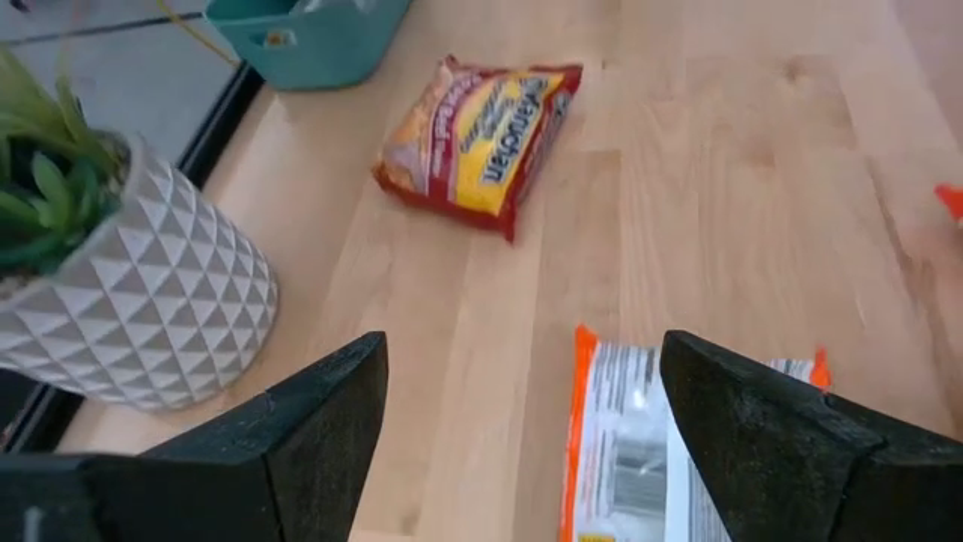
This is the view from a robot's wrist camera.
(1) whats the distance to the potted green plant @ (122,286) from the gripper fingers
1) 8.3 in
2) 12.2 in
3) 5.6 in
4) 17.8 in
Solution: 1
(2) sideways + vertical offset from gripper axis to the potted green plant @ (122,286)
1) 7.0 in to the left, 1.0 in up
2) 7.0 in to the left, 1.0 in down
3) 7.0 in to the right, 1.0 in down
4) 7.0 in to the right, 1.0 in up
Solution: 2
